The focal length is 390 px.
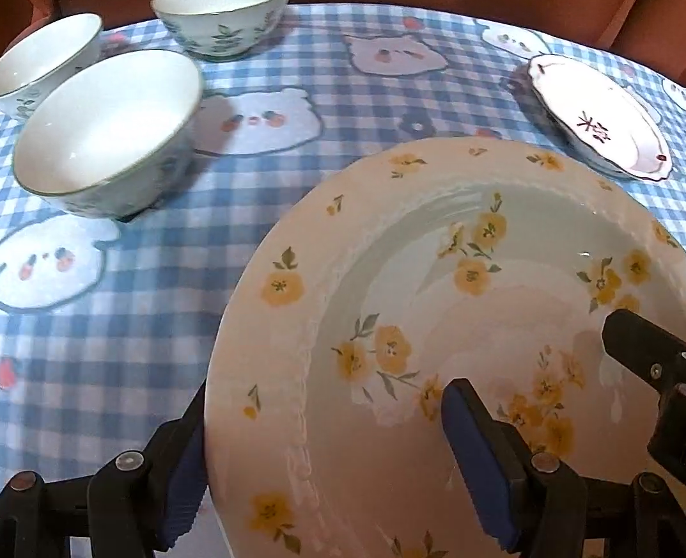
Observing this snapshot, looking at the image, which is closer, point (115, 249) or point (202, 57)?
point (115, 249)

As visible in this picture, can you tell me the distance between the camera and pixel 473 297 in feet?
0.440

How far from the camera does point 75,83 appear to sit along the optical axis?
19.2 centimetres

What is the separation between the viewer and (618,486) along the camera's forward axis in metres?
0.064

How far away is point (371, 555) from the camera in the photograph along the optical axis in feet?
0.272

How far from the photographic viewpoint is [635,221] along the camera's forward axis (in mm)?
127

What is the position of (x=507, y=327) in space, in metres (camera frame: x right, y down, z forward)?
(0.059, 0.018, 0.133)

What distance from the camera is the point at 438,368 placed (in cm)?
12.5

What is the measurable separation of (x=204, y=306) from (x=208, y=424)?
0.425 feet

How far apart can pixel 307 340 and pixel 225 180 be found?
0.182 metres

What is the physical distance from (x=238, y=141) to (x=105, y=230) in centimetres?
11.2

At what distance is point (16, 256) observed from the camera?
0.207 m

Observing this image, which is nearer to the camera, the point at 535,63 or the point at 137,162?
the point at 137,162

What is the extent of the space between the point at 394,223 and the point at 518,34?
1.437 ft

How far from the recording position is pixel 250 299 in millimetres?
103

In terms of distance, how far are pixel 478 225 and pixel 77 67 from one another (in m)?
0.302

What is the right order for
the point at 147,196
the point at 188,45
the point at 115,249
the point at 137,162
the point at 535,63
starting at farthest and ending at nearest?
the point at 535,63
the point at 188,45
the point at 115,249
the point at 147,196
the point at 137,162

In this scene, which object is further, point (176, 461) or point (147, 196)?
point (147, 196)

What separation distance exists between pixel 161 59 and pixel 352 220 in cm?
19.1

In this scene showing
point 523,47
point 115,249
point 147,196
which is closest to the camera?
point 147,196

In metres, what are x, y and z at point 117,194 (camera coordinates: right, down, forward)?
(-0.111, -0.042, 0.169)

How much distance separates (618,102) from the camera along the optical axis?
0.320 metres

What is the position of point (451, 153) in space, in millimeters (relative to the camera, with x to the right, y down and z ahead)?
(39, -44, 132)
